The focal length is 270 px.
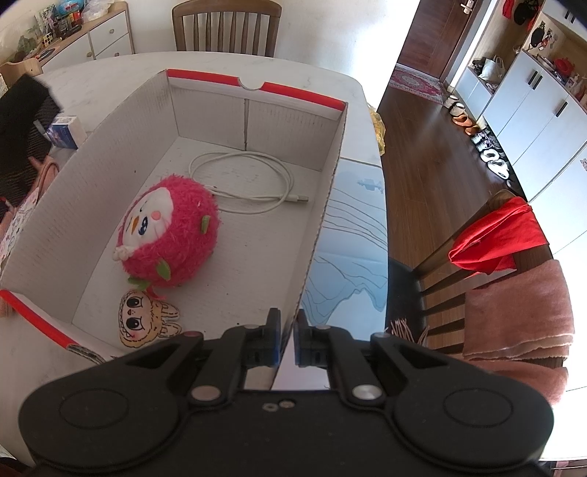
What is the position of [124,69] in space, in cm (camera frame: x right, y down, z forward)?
(-35.9, -40.3, 42.6)

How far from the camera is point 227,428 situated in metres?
0.046

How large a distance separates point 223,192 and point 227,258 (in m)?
0.079

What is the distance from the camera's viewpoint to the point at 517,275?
336 millimetres

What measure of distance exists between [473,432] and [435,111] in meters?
2.564

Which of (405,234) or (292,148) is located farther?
(405,234)

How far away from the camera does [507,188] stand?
1.564 m

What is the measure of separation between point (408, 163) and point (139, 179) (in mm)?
1558

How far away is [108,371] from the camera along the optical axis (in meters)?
0.057

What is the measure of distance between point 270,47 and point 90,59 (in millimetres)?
766

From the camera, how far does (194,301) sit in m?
0.239

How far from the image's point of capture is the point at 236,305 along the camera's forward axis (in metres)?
0.243

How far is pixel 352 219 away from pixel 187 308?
199mm

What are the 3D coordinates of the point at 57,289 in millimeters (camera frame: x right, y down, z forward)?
(-210, 36, 184)

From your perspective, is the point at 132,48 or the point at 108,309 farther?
the point at 132,48

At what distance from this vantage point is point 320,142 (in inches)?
11.22

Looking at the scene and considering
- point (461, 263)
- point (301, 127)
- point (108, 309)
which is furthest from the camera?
point (461, 263)

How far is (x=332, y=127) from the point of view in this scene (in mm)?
262

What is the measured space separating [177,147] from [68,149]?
0.205 m

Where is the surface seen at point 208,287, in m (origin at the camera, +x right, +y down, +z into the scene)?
(-0.072, 0.034, 0.246)

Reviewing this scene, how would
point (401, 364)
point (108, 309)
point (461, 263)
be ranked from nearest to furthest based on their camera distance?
point (401, 364) → point (108, 309) → point (461, 263)

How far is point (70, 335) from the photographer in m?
0.130

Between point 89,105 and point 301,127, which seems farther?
point 89,105
